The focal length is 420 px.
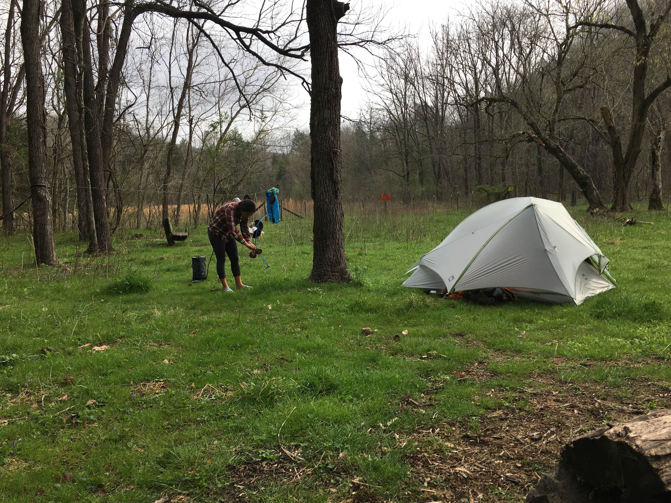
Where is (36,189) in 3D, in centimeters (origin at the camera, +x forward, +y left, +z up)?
(898, 645, 133)

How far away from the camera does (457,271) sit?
21.8 feet

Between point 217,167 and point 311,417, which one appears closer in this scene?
point 311,417

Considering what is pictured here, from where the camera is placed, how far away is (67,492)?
2.50 meters

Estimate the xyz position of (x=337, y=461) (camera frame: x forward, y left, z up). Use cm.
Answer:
(268, -1, -135)

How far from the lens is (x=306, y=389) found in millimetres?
3639

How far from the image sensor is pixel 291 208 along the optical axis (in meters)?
23.3

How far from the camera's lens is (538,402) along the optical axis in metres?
3.37

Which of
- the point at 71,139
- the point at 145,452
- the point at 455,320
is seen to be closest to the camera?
the point at 145,452

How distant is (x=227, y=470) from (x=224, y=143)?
1733 cm

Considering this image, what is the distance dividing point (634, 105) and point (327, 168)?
14536 millimetres

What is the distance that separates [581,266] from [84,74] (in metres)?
12.7

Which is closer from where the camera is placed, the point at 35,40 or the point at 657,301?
the point at 657,301

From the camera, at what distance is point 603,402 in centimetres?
332

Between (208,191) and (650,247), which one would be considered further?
(208,191)

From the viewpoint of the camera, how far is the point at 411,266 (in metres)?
9.17

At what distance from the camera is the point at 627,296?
583cm

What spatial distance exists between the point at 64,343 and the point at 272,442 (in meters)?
3.40

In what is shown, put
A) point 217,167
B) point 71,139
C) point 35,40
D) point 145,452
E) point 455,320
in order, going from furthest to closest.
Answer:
point 217,167
point 71,139
point 35,40
point 455,320
point 145,452

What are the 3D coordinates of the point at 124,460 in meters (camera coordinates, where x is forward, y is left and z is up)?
(2.76, 1.40, -1.38)

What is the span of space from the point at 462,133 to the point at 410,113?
4.24 meters

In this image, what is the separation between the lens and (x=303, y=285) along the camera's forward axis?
7.39 metres

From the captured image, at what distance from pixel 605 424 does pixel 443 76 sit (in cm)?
2747
